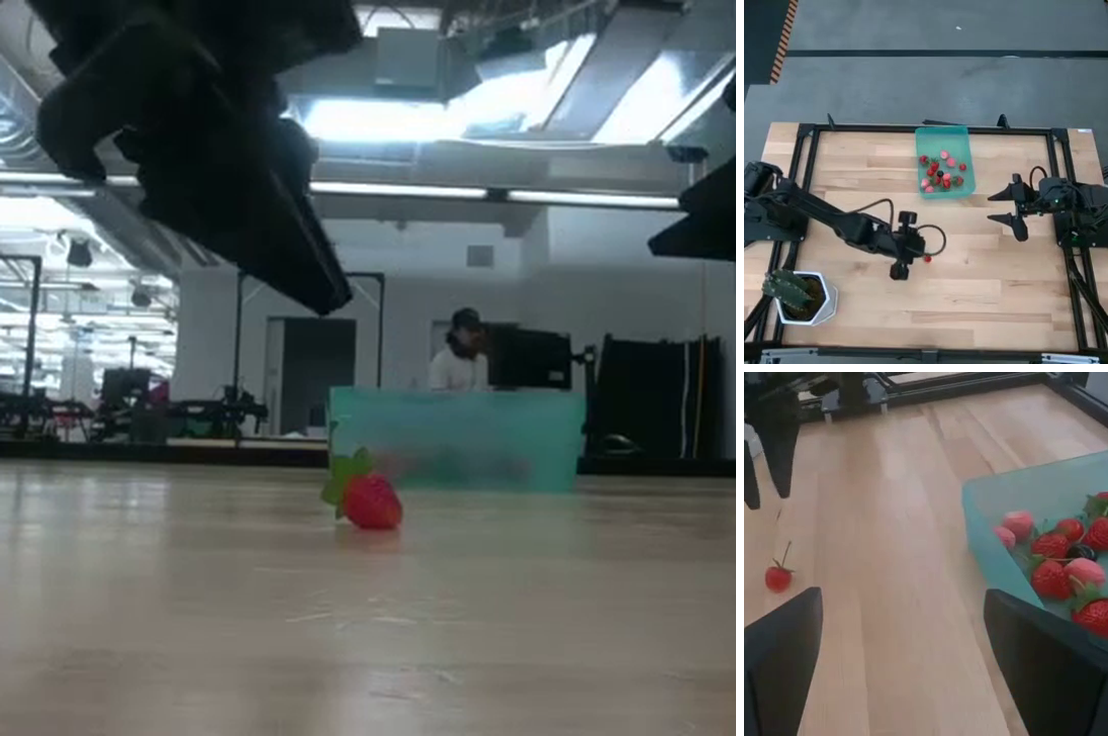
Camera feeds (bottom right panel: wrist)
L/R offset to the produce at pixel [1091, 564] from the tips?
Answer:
right: 169 millimetres
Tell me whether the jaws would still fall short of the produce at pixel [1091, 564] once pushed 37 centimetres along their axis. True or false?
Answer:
false
